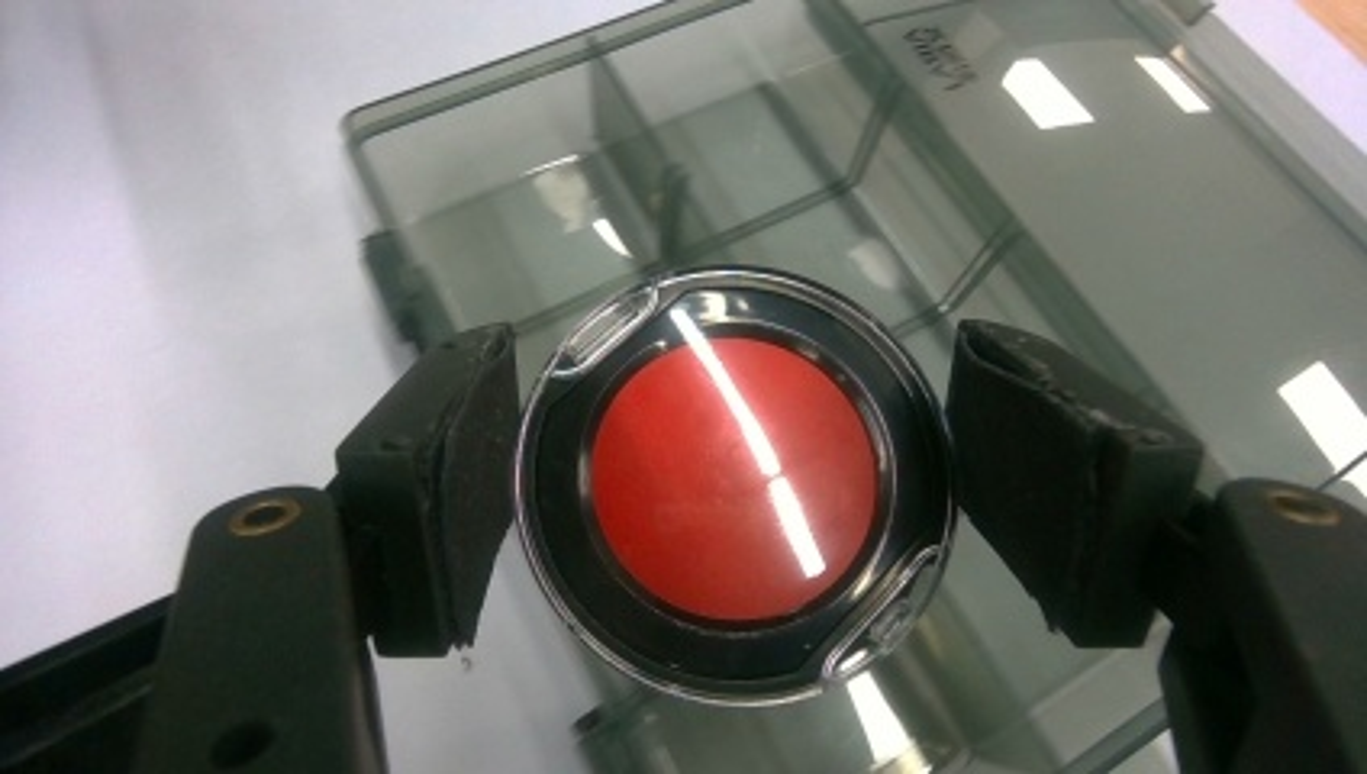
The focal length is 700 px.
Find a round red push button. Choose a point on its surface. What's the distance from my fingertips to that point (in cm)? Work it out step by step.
Where the fingertips would meet: pixel (737, 427), depth ≈ 11.2 cm
Round red push button: pixel (733, 469), depth ≈ 8.7 cm
Forward = object depth − fingertip depth = 8.7 − 11.2 = -2.5 cm
Right of the fingertips ≈ -0.2 cm
Down from the fingertips ≈ 0.4 cm
Straight-line distance = √(forward² + right² + down²) = √((-2.5)² + (-0.2)² + 0.4²) = 2.5 cm
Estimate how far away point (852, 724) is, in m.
0.16
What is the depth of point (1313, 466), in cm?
18.7
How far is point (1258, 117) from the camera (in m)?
0.23
